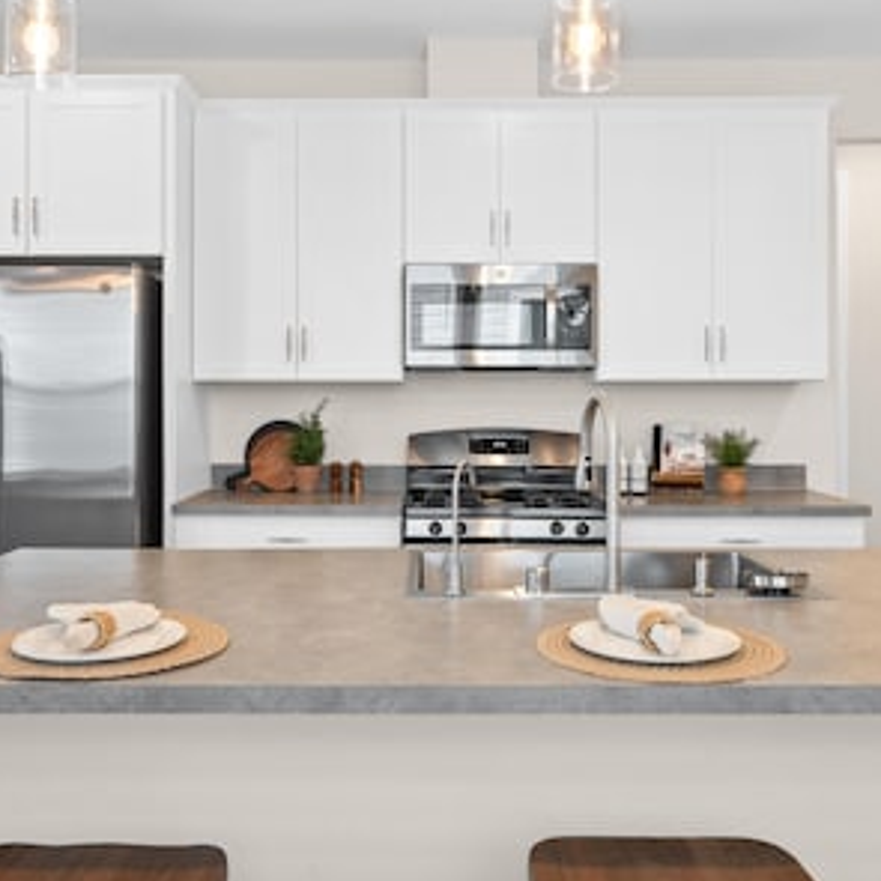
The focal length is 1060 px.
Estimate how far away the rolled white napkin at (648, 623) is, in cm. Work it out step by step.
Edges: (596, 605), (701, 625)
Physical size ≈ 16.6 cm
Apparent size = √((701 − 596)² + (625 − 605)²) = 107 px
Distance = focal length × physical size ÷ apparent size = 1060 × 16.6 ÷ 107 = 164.4 cm
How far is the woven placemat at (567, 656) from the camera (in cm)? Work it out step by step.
Edges: (538, 652), (786, 660)
Physical size ≈ 36.1 cm
Apparent size = √((786 − 538)² + (660 − 652)²) = 248 px
Distance = focal length × physical size ÷ apparent size = 1060 × 36.1 ÷ 248 = 154.3 cm
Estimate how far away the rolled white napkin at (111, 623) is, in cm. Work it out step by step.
Edges: (49, 620), (162, 616)
Physical size ≈ 17.3 cm
Apparent size = √((162 − 49)² + (620 − 616)²) = 113 px
Distance = focal length × physical size ÷ apparent size = 1060 × 17.3 ÷ 113 = 162.3 cm
